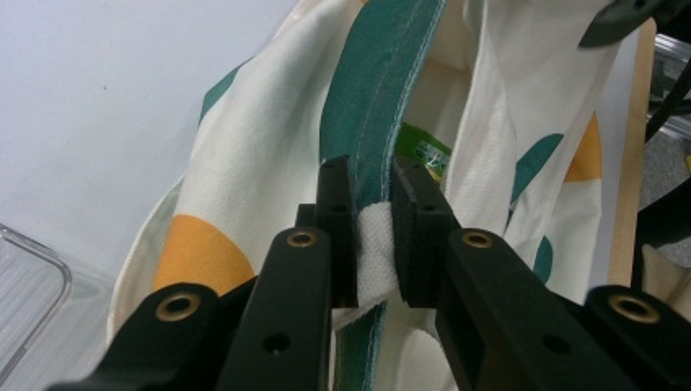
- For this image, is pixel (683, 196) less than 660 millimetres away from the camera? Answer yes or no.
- yes
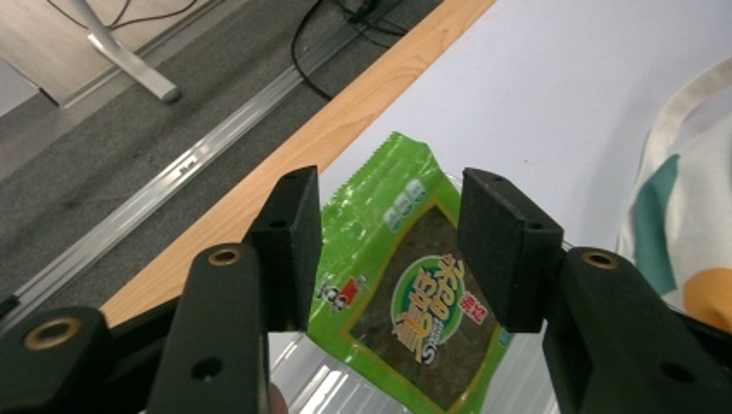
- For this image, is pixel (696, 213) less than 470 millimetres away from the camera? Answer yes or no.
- yes
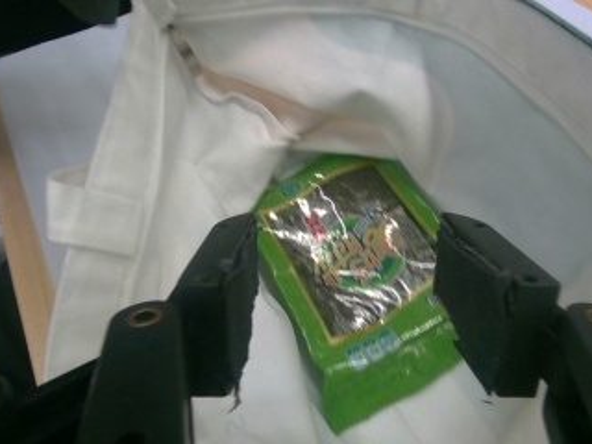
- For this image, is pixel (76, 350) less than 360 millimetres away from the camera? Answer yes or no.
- yes
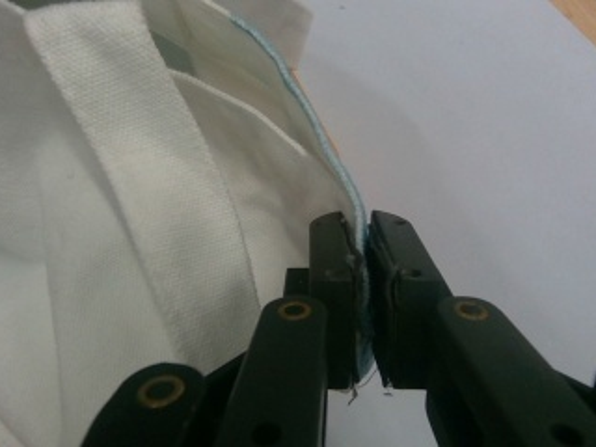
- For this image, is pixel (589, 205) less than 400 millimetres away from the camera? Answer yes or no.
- yes
